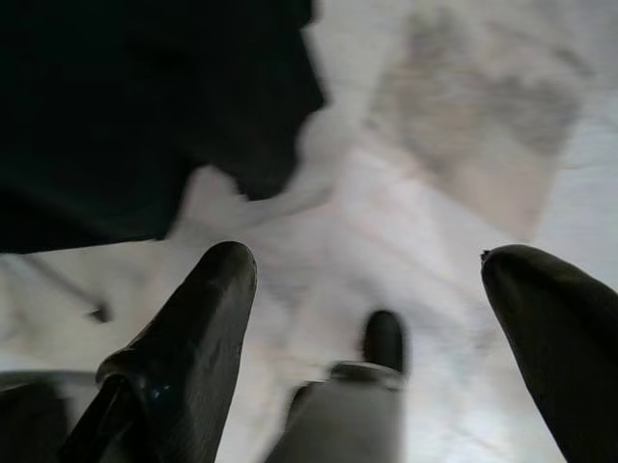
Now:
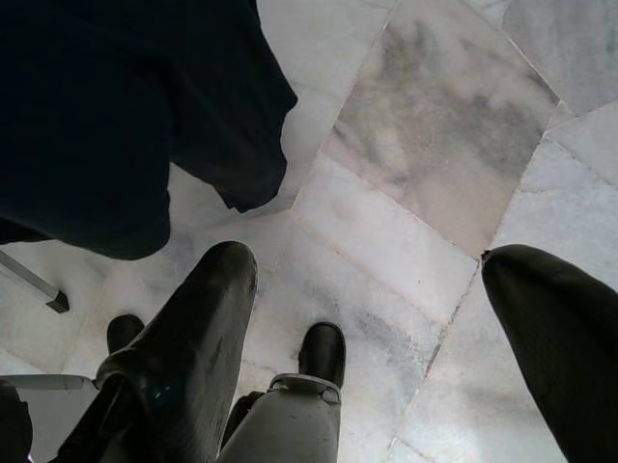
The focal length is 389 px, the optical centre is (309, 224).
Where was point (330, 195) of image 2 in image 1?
[367, 186]
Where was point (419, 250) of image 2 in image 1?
[462, 235]
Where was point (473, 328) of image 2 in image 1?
hidden
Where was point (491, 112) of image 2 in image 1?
[524, 91]
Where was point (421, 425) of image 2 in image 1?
[479, 414]
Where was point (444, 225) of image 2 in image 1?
[486, 208]
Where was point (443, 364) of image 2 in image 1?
[498, 348]
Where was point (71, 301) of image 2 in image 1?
[115, 310]
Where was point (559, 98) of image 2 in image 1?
[596, 72]
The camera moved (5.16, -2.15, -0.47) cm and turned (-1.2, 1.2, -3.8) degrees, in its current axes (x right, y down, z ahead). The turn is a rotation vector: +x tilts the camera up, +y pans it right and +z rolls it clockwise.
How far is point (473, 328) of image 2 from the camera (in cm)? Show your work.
Match in image 1: hidden, so can't triangulate
Depth by eye ≈ 59.7 cm
